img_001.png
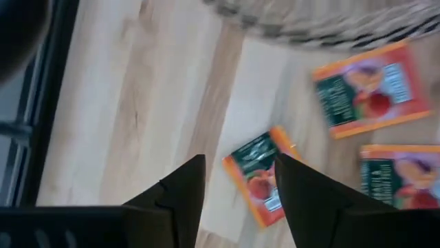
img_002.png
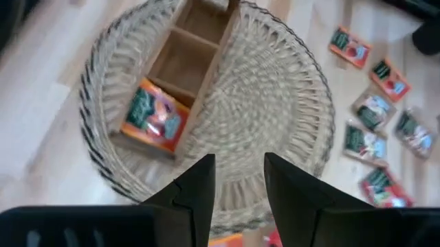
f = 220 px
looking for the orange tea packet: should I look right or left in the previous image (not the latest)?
right
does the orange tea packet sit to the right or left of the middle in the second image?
left
